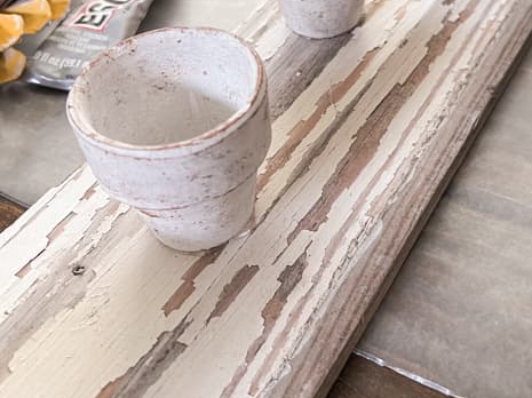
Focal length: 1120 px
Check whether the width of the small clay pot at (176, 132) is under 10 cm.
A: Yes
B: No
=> A: Yes
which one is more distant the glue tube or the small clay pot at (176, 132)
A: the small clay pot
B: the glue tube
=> B: the glue tube
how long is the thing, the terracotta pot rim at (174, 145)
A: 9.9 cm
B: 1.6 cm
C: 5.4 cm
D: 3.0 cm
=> C: 5.4 cm
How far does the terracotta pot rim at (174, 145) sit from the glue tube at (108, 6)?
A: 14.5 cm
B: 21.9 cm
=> A: 14.5 cm
